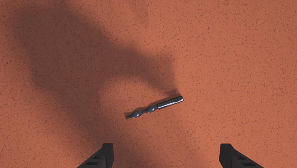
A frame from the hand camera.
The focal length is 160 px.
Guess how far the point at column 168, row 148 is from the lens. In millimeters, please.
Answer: 206 mm
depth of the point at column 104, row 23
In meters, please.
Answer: 0.186 m
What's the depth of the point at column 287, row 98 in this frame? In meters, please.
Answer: 0.209 m
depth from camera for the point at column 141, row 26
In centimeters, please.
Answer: 18.8 cm
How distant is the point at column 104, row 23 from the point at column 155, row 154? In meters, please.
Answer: 0.169 m
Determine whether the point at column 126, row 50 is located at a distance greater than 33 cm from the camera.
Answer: no
